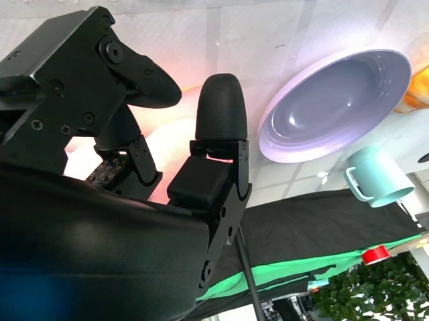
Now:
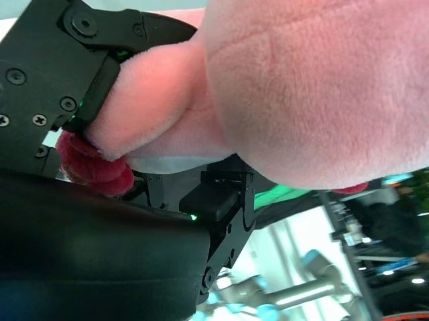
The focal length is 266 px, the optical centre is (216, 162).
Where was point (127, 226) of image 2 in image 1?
on the gripper
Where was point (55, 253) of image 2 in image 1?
on the gripper
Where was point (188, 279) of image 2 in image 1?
on the gripper
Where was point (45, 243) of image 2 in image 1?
on the gripper
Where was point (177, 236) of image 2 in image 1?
on the gripper
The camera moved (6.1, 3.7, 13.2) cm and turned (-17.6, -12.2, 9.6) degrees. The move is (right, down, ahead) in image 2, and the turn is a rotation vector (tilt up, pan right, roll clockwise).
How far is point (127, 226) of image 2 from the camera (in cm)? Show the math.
Same point in image 1: it moves with the camera, so can't triangulate
Depth ≈ 6.4 cm
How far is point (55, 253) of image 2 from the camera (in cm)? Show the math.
Same point in image 1: it moves with the camera, so can't triangulate
Depth ≈ 5.5 cm
